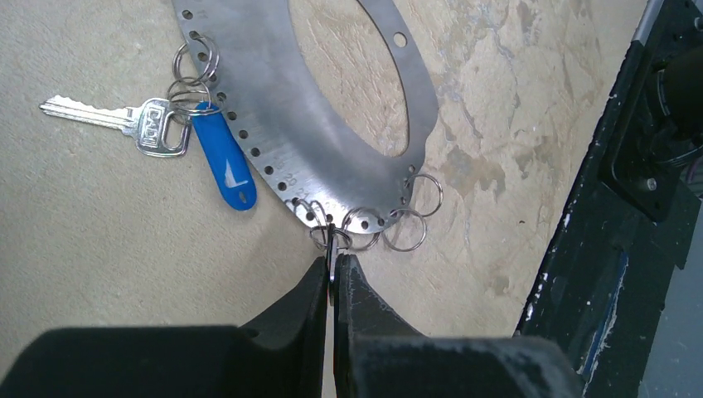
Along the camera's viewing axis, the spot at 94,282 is 0.140 m out.
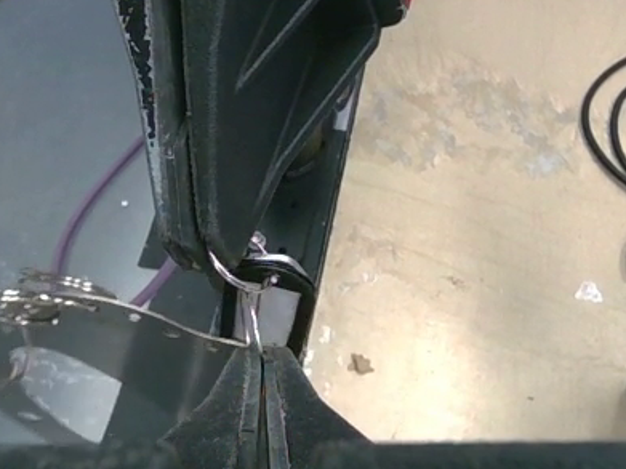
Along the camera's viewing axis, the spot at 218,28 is 0.139 m out.
